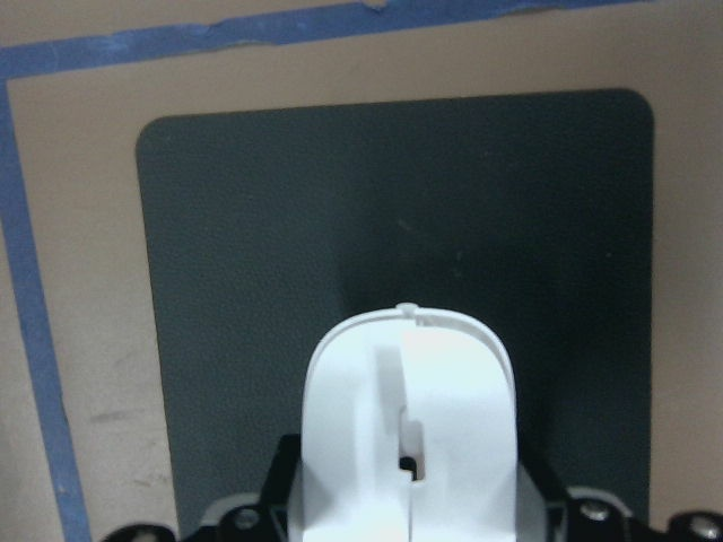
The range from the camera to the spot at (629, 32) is 16 cm.
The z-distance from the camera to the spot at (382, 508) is 14 cm.
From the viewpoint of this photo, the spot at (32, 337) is 18 cm away.
